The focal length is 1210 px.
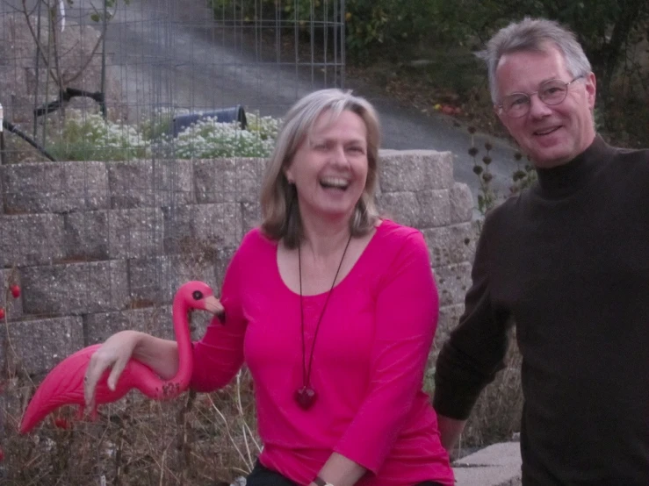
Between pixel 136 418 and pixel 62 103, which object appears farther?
pixel 62 103

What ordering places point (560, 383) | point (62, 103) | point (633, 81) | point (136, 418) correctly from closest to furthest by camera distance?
point (560, 383)
point (136, 418)
point (62, 103)
point (633, 81)

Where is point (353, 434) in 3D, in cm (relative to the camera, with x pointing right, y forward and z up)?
(8, 322, -51)

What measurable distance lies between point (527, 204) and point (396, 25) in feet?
44.6

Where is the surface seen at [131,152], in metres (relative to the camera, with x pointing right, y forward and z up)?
(-1.14, 7.16, 0.54)

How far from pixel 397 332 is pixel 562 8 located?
12.8 m

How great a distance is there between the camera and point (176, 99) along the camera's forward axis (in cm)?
759

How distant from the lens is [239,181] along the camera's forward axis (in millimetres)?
7371

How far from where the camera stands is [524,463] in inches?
129

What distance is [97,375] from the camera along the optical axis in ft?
11.2

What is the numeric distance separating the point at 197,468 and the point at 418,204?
4.25m

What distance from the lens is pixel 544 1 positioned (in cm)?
1531

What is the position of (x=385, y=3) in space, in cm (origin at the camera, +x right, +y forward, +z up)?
(80, 1571, 311)

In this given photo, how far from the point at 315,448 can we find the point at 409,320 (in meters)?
0.43

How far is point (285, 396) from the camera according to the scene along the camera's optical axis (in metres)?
3.37

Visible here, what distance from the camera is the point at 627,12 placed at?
631 inches

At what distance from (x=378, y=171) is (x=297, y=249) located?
1.19 feet

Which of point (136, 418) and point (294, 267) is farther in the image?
point (136, 418)

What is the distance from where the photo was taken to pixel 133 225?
6.82 metres

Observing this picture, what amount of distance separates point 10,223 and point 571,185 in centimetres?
399

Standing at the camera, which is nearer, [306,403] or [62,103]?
[306,403]

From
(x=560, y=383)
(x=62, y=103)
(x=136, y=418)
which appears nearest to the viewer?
(x=560, y=383)

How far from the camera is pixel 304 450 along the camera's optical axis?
3.33m
